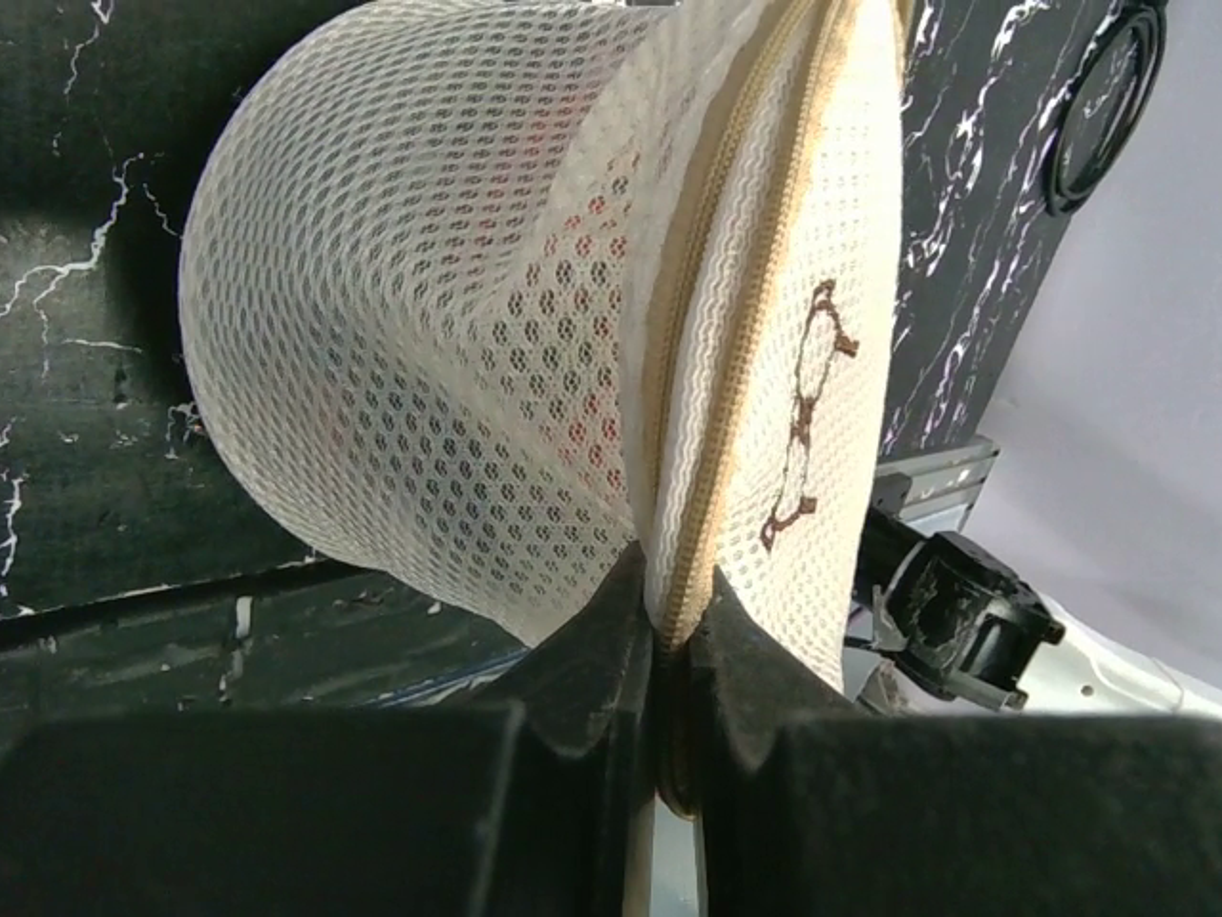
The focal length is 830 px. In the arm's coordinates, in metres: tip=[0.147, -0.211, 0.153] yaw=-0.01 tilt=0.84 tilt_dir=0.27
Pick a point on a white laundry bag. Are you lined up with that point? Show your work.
White laundry bag: at (545, 237)
Where the gripper would land, going straight down: (299, 313)
Error right in the image ≈ 0.006 m
Error up in the image ≈ 0.050 m
Image right, in the arm's axes = (cos(yaw), sin(yaw)) = (cos(-0.01), sin(-0.01)) = (1.000, -0.010)
Image up, in the arm's axes = (-sin(yaw), cos(yaw)) = (0.010, 1.000)
Move = error right · image right + error up · image up = 0.006 · (1.000, -0.010) + 0.050 · (0.010, 1.000) = (0.007, 0.050) m
Target = tip + move = (0.147, -0.211) + (0.007, 0.050) = (0.154, -0.161) m
Distance to move = √(0.007² + 0.050²) = 0.050 m
Lined up (within 0.02 m)? 0.050 ≥ 0.02, so no
